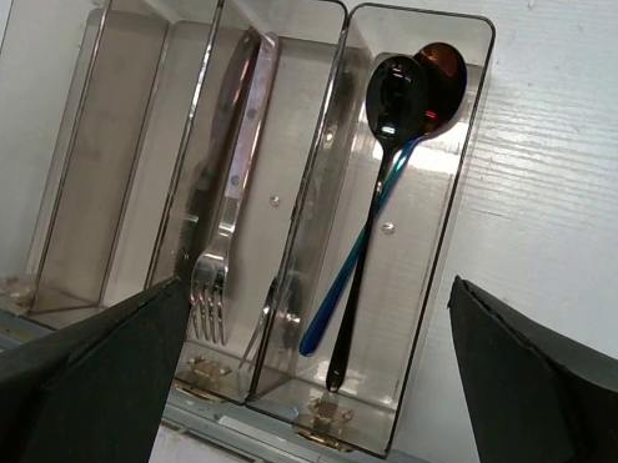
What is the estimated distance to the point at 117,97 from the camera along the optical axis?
34.9 centimetres

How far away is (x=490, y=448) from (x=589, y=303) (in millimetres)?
198

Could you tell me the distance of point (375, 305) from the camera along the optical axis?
307mm

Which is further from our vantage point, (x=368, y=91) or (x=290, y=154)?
(x=290, y=154)

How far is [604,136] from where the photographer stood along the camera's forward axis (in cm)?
27.0

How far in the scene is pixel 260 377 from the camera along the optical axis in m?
0.271

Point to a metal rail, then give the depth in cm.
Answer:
(315,461), 31.4 cm

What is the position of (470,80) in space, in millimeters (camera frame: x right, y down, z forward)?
(98, -91, 291)

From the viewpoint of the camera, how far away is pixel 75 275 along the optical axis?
1.192 ft

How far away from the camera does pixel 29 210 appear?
403 mm

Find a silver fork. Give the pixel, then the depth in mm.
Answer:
[229,191], 332 mm

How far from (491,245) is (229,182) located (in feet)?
0.569

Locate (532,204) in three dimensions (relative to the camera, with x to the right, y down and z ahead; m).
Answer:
(0.132, -0.016, 0.281)

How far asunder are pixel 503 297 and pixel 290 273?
12.7 cm

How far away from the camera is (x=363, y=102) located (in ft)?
1.036

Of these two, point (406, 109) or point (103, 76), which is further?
point (103, 76)

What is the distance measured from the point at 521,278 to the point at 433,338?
2.49 inches

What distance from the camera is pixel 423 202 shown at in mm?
301

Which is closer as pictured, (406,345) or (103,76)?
(406,345)
